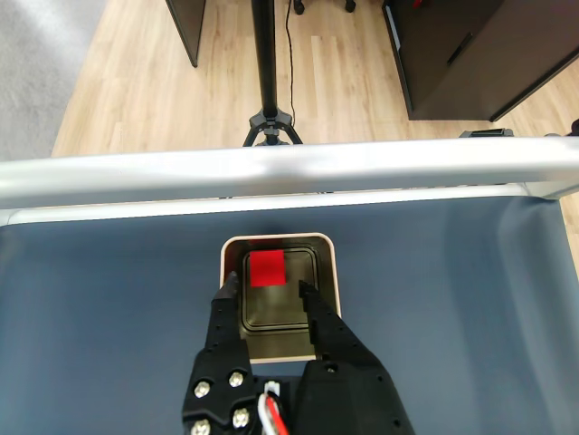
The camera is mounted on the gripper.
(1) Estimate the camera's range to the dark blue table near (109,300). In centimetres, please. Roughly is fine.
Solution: I'd say 23 centimetres.
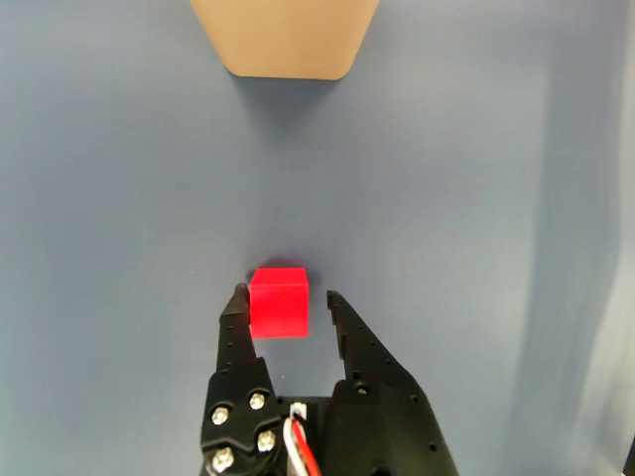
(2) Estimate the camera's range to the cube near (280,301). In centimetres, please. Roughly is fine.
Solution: I'd say 15 centimetres.
